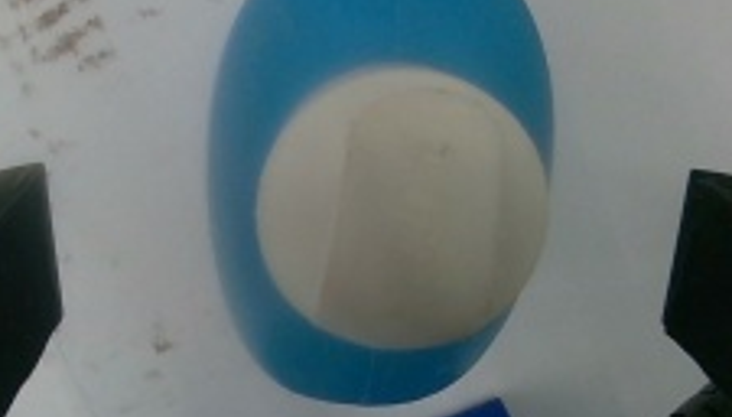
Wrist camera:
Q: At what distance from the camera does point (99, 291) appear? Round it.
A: 28 cm
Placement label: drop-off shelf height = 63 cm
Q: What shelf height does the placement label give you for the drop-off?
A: The label gives a drop-off shelf height of 63 cm.
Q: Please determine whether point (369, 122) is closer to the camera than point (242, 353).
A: yep
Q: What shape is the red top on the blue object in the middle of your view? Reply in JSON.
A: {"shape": "round", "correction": "the top is off-white, not red"}
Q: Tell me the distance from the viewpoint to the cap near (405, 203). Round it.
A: 7 cm
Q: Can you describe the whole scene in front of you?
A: I'm looking down at a blue object with a round, off-white top, set on a pale surface with some brownish marks. A dark gripper finger shows at each side of the view, and a bit of something darker blue pokes in at the bottom edge.
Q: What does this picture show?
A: It shows a close view from above of a blue object with a pale round top, between two dark gripper fingers.
